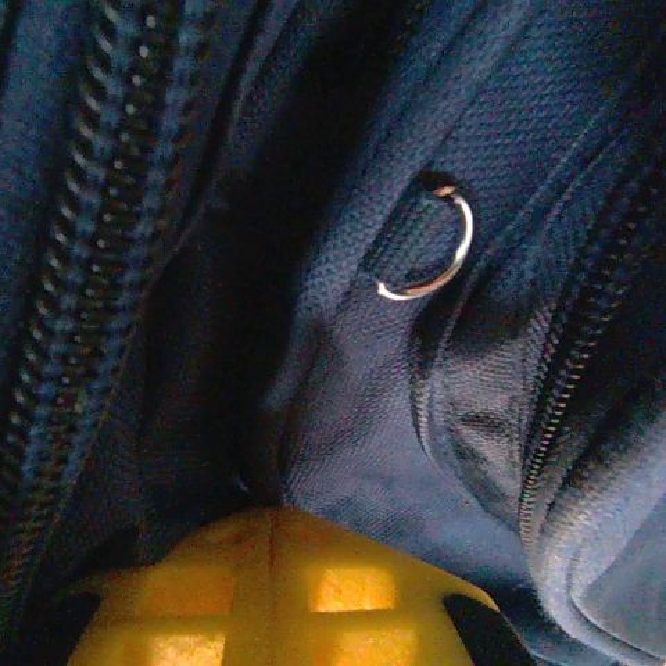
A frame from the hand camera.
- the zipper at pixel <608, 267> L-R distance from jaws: 0.05 meters right
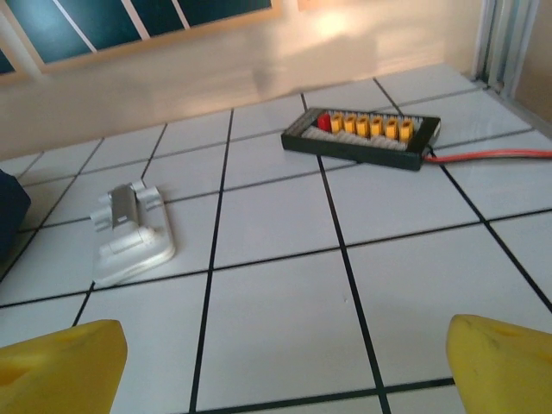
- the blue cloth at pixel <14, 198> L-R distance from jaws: 0.25 meters left
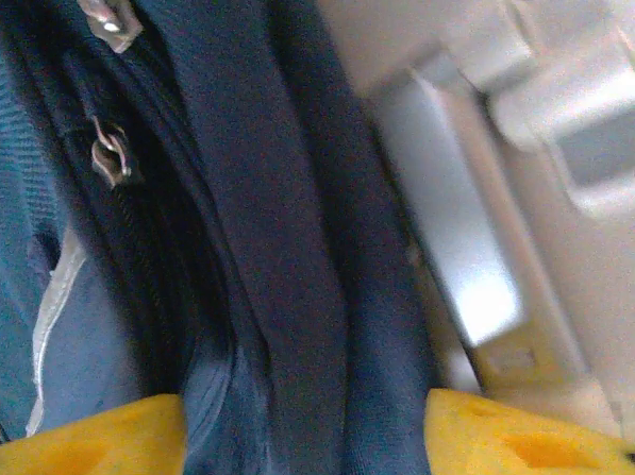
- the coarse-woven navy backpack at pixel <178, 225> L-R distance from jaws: 0.03 meters left
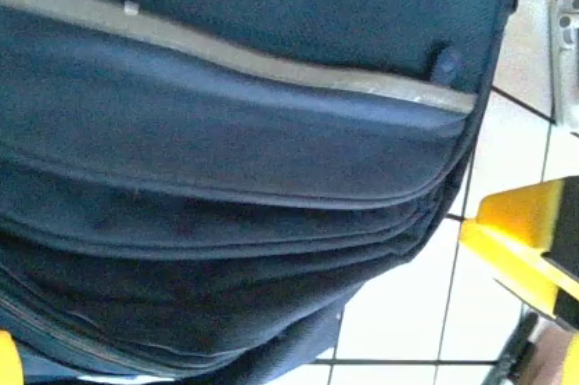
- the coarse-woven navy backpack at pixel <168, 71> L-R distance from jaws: 0.04 meters left
